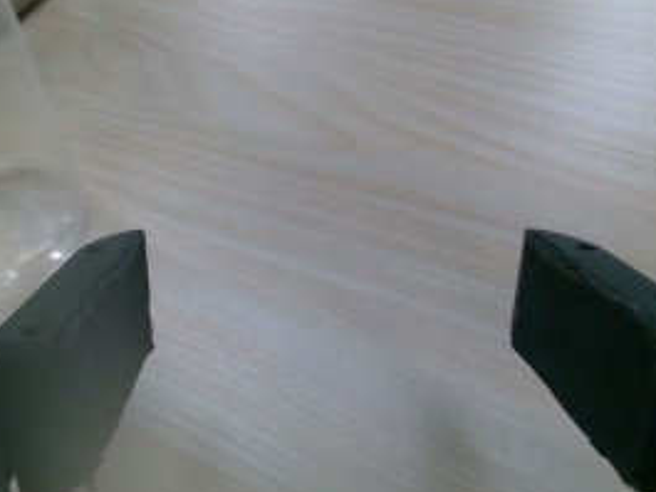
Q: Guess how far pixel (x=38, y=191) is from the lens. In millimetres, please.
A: 147
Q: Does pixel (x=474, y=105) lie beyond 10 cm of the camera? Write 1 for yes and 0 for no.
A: 1
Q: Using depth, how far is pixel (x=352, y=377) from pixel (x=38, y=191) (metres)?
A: 0.102
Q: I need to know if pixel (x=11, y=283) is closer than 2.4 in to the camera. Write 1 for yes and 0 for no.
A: 0
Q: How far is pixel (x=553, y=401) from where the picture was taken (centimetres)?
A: 13.7
